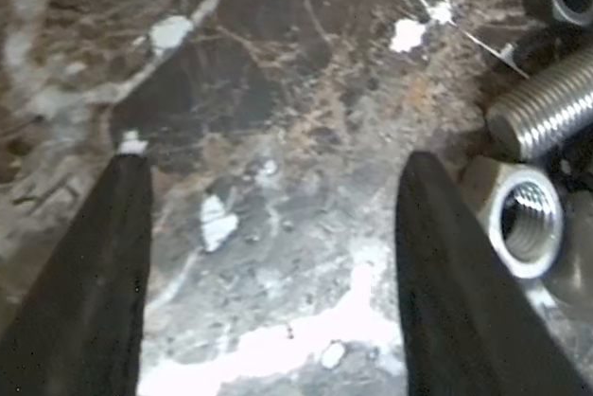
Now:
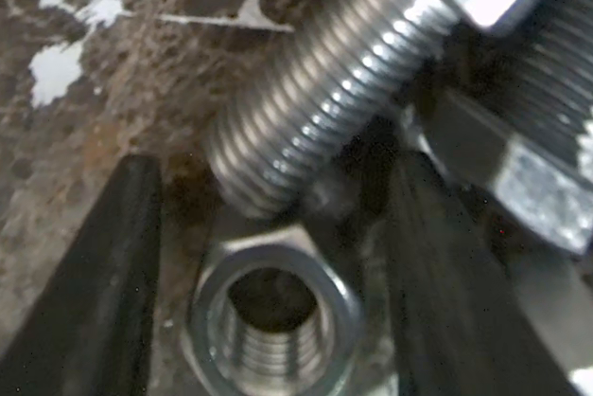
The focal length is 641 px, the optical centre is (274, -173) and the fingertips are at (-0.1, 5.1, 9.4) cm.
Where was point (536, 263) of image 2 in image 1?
out of view
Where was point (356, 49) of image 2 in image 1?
[592, 90]
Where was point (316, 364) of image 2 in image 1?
[536, 253]
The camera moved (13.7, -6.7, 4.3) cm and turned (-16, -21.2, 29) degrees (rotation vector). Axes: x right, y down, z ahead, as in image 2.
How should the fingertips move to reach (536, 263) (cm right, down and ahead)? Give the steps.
Same point in image 1: out of view, so can't triangulate
Estimated depth ~ 8.3 cm
Right of the camera ~ 3.4 cm
Down from the camera ~ 5.3 cm
Offset = (right, down, depth) - fingertips = (3.4, 5.3, 8.3) - (-0.1, 5.1, 9.4) = (3.5, 0.2, -1.1) cm
If I closed now, would that point be between the fingertips? maybe
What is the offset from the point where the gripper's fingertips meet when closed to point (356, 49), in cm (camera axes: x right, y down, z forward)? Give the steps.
Same point in image 1: (592, 90)
Lens distortion: small
With the camera's turn undone = (592, 90) rotated by (16, 21.2, -29) degrees = (1021, -350)
Parallax in x = 1021 - 356 = 665 px
Pixels from centre = 1021 - 274 = 747 px
Depth = (focal length * move right - pixels from centre * move ahead) / parallax = (641 * 13.7 - 747 * 4.3) / 665 = (8781.7 - 3212.1) / 665 = 5569.6 / 665 = 8.4 cm
Right of the camera ~ 1.1 cm
Down from the camera ~ 2.7 cm
Offset = (right, down, depth) - fingertips = (1.1, 2.7, 8.4) - (-0.1, 5.1, 9.4) = (1.2, -2.4, -1.0) cm
If I closed now, would that point be between the fingertips? no
